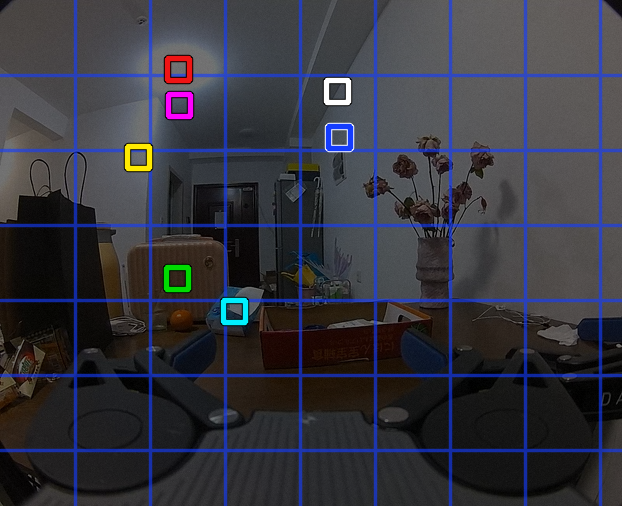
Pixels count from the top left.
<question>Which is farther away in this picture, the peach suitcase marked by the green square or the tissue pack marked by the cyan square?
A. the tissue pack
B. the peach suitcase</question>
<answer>B. the peach suitcase</answer>
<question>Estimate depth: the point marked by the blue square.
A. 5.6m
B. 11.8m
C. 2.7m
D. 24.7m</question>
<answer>C. 2.7m</answer>
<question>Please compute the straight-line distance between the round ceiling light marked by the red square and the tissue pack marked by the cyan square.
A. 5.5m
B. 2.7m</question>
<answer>B. 2.7m</answer>
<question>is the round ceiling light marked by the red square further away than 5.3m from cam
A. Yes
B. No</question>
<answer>B. No</answer>
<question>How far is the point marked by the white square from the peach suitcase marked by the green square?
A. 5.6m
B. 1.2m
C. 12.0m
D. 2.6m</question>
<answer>D. 2.6m</answer>
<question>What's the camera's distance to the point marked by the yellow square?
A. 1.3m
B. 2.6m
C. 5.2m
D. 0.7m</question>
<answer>B. 2.6m</answer>
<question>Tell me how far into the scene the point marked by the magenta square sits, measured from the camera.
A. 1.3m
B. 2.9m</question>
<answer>B. 2.9m</answer>
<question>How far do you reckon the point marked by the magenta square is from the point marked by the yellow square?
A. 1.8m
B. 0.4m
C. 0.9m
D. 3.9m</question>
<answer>C. 0.9m</answer>
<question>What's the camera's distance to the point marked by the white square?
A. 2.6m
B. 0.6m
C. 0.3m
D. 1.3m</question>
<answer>A. 2.6m</answer>
